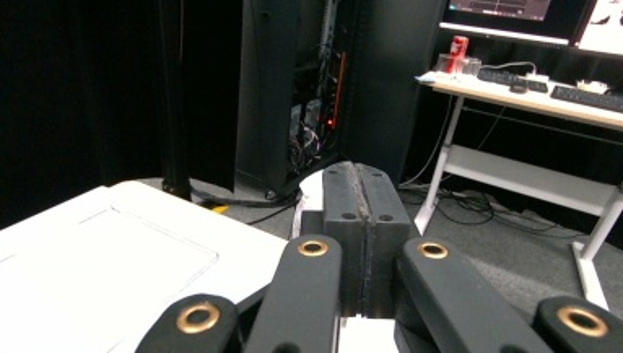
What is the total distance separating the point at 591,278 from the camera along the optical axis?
4.769 ft

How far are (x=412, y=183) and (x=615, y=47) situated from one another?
1066 millimetres

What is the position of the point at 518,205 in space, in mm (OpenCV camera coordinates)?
(1168, 166, 1948)

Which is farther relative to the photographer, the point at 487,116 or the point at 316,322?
the point at 487,116

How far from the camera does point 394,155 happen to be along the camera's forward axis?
5.488 ft

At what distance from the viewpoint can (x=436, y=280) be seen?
0.063 metres

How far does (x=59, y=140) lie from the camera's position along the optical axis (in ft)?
4.480

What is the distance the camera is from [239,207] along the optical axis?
175.2cm

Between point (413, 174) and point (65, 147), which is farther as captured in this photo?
point (413, 174)

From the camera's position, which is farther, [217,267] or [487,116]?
[487,116]

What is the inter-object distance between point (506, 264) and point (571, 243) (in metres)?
0.489

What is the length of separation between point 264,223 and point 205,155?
15.98 inches

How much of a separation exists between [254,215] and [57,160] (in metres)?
0.810

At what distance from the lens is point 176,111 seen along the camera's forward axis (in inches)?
58.59

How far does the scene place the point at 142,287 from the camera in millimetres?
428

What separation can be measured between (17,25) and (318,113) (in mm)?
1294

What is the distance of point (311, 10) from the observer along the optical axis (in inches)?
70.87

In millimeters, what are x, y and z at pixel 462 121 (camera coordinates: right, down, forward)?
(755, -276, 1740)

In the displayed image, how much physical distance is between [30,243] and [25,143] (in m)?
1.033

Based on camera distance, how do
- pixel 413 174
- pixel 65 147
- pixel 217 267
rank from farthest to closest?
pixel 413 174
pixel 65 147
pixel 217 267

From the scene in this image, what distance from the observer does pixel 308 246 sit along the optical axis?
0.074 m

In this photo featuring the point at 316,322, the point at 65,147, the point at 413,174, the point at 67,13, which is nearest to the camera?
the point at 316,322

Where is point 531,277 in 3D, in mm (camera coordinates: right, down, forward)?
(952, 438, 1486)
